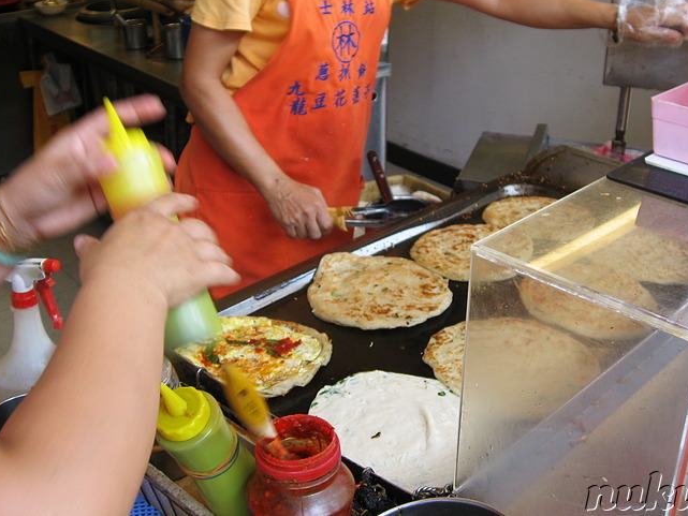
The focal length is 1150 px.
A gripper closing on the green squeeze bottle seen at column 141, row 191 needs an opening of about 0.06 metres.
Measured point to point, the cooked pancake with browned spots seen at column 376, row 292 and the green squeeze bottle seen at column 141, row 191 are 0.71 metres apart.
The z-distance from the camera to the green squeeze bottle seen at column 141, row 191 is 1.11 metres.
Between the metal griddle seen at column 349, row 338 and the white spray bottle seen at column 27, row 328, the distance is 0.48 metres.
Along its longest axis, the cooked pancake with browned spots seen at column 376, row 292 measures 0.22 metres.
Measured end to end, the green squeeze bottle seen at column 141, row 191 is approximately 0.25 metres.
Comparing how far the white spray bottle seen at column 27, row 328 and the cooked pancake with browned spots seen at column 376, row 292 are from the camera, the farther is the cooked pancake with browned spots.
